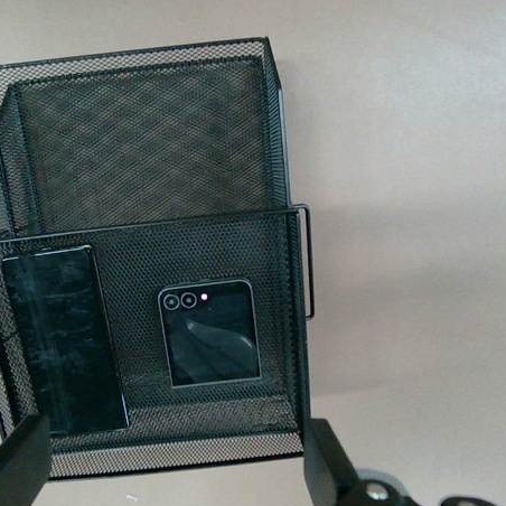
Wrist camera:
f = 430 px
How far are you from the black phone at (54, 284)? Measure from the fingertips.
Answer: ~201 mm
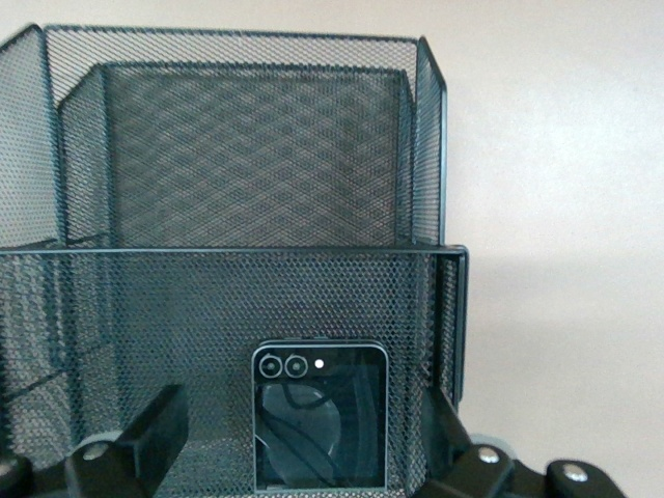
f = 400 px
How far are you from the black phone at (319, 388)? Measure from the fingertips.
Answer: ~50 mm
